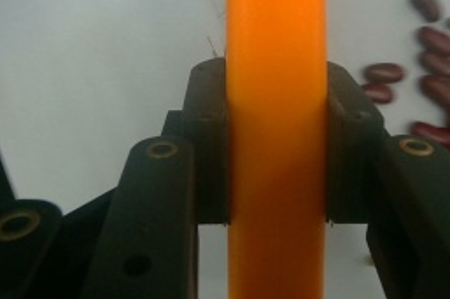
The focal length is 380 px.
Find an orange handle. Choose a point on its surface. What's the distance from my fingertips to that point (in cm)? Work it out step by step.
Where the fingertips would meet: at (267, 116), depth ~ 11.2 cm
Orange handle: at (277, 90), depth ~ 6.9 cm
Ahead = object depth - fingertip depth = 6.9 - 11.2 = -4.3 cm
Right of the fingertips ~ -0.2 cm
Down from the fingertips ~ -0.7 cm
Total distance = sqrt(ahead**2 + right**2 + down**2) = sqrt((-4.3)**2 + (-0.2)**2 + (-0.7)**2) = 4.4 cm
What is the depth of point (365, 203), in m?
0.072
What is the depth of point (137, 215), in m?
0.052
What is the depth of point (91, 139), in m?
0.178
